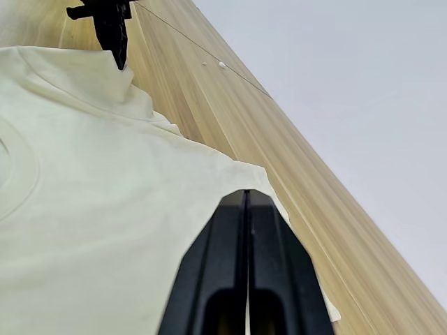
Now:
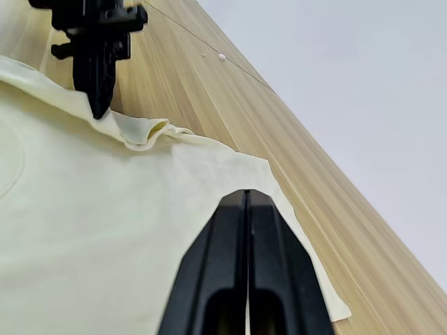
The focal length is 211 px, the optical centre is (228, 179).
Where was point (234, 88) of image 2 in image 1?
[233, 97]
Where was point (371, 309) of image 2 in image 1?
[361, 313]
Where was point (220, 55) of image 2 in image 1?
[220, 63]
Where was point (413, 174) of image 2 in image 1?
[404, 183]
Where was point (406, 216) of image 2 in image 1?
[397, 224]
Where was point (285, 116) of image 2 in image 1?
[282, 124]
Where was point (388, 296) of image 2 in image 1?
[378, 301]
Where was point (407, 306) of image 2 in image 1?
[396, 311]
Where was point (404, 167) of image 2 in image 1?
[396, 176]
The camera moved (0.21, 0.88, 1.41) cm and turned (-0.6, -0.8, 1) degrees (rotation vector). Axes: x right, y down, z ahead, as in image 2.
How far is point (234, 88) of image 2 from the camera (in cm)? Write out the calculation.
Match in image 1: (233, 97)
Lens distortion: small
With the camera's turn undone = (233, 97) rotated by (0.6, 0.8, -1) degrees = (235, 94)
Disparity in y = 94 - 88 = 6 px, too small to triangulate
Depth by eye ≈ 56.1 cm
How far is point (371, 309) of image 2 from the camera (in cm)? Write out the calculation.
Match in image 1: (361, 313)
Lens distortion: small
With the camera's turn undone = (361, 313) rotated by (0.6, 0.8, -1) degrees = (367, 309)
Disparity in x = 367 - 371 = -4 px, too small to triangulate
Depth by eye ≈ 31.3 cm
